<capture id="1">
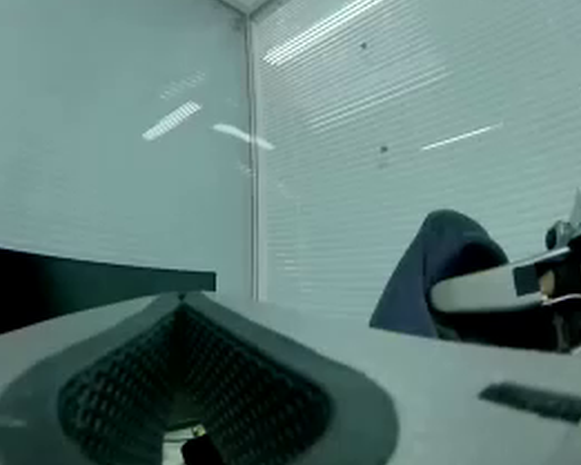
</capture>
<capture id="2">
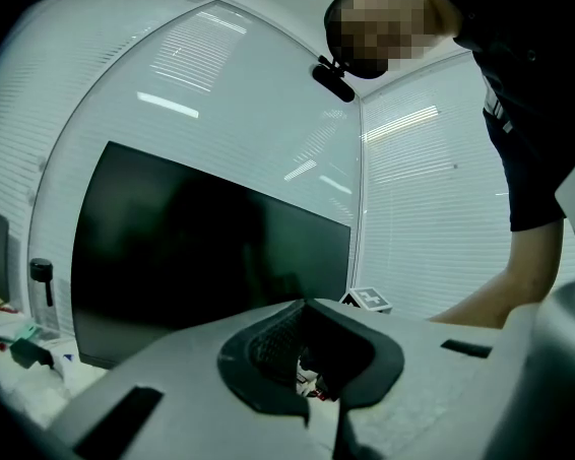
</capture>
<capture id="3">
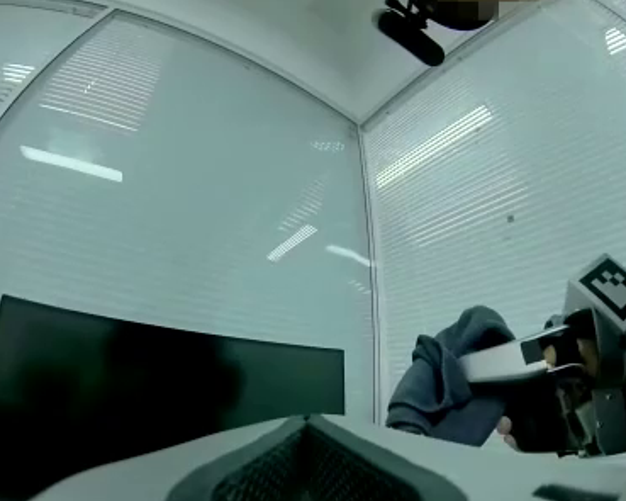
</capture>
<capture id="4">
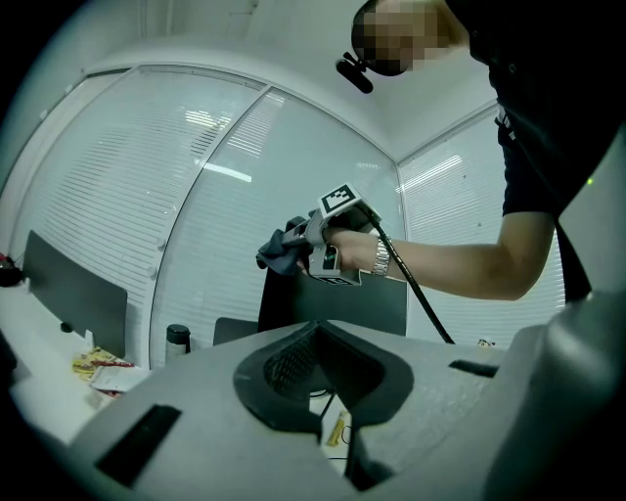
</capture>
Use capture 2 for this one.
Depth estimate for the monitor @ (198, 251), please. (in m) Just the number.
0.244
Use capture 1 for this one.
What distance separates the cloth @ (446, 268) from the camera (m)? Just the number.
0.264
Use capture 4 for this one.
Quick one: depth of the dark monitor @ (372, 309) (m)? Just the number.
0.485
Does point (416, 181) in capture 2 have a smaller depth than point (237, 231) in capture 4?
no
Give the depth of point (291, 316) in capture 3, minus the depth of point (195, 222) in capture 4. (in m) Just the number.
0.265
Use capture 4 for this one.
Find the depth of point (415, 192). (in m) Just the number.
1.019
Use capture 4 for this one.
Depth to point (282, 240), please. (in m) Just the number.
0.312
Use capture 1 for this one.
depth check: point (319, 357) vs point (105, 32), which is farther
point (105, 32)
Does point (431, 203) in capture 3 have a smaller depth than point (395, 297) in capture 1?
no
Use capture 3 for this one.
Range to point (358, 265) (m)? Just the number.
0.953
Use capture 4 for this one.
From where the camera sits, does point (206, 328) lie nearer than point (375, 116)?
yes
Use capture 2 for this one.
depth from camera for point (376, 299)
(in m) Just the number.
0.248
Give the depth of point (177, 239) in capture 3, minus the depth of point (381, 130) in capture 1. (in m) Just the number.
-0.416
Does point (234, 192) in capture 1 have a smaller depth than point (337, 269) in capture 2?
no
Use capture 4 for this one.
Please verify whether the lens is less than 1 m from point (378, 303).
yes
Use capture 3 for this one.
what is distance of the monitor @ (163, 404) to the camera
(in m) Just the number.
0.300
